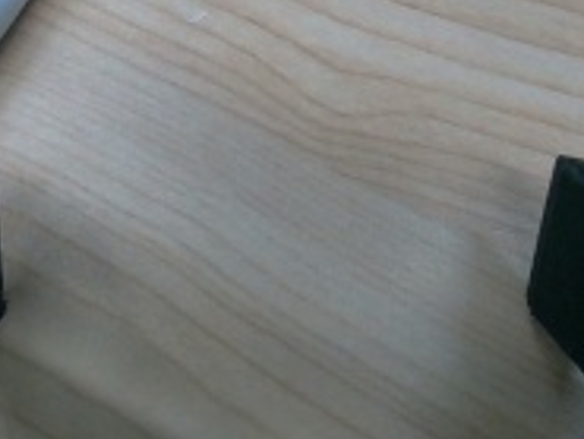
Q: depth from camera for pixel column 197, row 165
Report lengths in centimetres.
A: 11.1 centimetres
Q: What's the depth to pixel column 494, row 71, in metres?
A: 0.125 metres
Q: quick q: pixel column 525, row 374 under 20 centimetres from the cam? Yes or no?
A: yes
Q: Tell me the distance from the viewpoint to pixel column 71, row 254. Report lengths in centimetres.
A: 10.3 centimetres
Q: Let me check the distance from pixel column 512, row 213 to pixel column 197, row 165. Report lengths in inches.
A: 2.0 inches
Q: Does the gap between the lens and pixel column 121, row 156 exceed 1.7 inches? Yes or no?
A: yes
